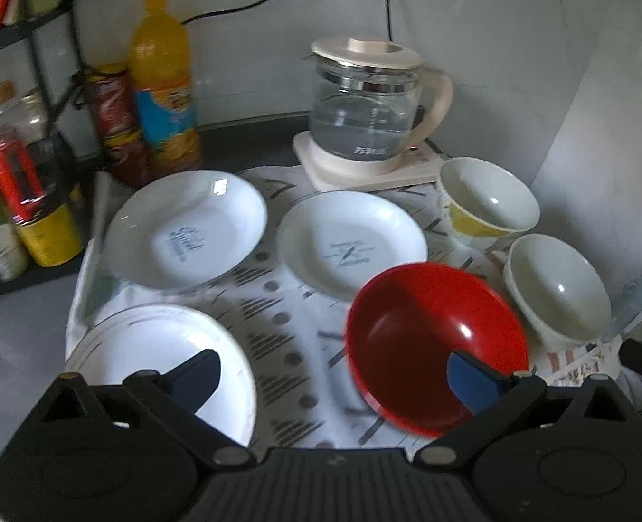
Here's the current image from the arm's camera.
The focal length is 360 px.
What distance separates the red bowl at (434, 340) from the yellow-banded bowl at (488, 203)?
26.8cm

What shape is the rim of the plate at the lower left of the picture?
The rim of the plate is round.

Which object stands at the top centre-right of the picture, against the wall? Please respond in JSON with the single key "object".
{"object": "glass kettle"}

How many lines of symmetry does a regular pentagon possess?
A regular pentagon possesses five lines of symmetry.

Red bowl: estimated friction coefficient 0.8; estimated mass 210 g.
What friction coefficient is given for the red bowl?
0.8

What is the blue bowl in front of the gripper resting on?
The bowl is red; it rests on a patterned cloth or mat.

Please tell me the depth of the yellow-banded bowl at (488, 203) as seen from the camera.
48.7cm

